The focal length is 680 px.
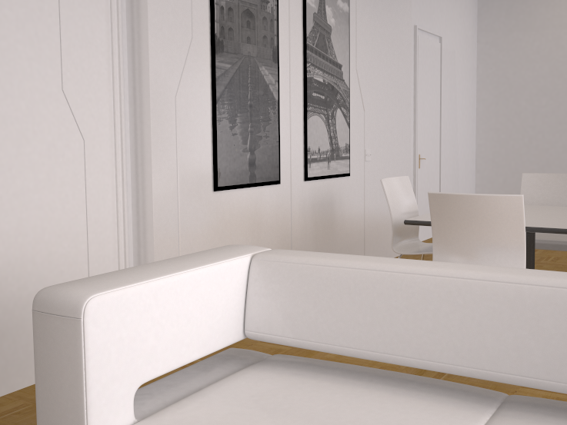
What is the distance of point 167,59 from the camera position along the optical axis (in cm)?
388

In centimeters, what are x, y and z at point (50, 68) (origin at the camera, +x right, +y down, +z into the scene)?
(-116, -72, 340)

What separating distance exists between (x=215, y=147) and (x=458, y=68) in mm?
5553

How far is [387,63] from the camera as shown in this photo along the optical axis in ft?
21.4

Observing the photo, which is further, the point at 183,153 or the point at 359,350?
the point at 183,153

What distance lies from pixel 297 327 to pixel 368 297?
0.24 meters

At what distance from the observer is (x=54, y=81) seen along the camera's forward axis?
3428 millimetres

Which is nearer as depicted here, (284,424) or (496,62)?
(284,424)

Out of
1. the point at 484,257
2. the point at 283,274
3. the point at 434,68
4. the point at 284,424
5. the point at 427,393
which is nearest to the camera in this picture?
the point at 284,424

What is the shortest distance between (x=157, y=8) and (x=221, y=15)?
0.57 metres

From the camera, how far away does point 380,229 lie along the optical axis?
6557mm

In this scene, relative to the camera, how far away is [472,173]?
965cm

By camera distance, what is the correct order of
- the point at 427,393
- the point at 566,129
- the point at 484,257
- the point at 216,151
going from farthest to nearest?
the point at 566,129, the point at 216,151, the point at 484,257, the point at 427,393

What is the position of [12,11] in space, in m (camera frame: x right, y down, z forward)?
(-1.27, -0.95, 3.20)

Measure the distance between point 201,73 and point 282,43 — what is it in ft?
3.25

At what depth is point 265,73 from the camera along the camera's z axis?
471 cm

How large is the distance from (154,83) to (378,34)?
313 centimetres

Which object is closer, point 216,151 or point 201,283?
point 201,283

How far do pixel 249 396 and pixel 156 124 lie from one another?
234 cm

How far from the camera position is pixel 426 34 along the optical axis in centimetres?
785

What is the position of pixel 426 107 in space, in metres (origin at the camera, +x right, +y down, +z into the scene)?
(1.67, -1.23, 7.89)

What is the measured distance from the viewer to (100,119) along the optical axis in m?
3.70

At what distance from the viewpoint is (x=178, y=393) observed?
6.25ft
